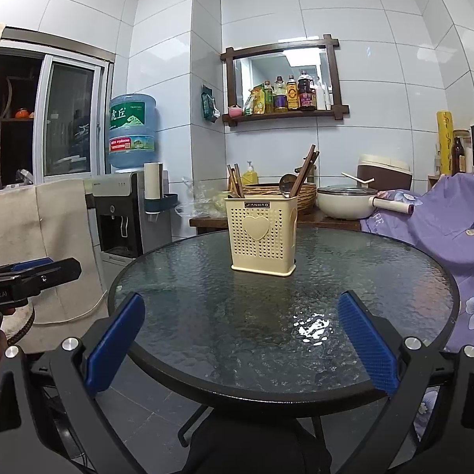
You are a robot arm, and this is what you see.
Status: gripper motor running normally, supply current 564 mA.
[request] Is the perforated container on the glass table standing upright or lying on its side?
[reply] The perforated container is standing upright.
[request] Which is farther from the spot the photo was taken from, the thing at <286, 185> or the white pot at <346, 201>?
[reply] The white pot.
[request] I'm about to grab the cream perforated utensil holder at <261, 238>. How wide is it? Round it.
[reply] 14 cm.
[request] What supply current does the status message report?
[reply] The reported supply current is 564 mA.
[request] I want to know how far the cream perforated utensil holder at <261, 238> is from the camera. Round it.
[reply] 48 cm.
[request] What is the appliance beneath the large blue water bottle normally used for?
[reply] It is normally used for dispensing drinking water.
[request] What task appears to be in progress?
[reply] Handling utensils at a table
